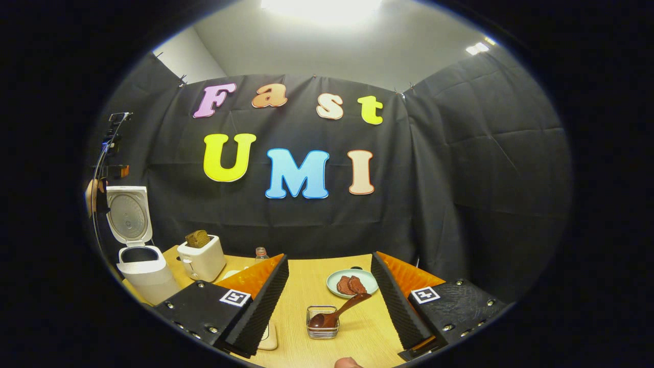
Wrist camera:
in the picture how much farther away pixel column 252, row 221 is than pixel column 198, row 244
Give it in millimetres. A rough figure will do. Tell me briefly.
Just about 416 mm.
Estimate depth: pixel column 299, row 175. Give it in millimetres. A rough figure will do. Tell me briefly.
Estimated at 957 mm.
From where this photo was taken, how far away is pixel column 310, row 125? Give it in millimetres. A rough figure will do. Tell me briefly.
Depth: 993 mm.
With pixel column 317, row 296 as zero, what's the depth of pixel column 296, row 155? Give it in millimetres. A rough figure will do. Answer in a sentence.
Depth difference is 513 mm.
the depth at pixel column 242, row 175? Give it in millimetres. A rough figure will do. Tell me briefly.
Close to 878 mm.
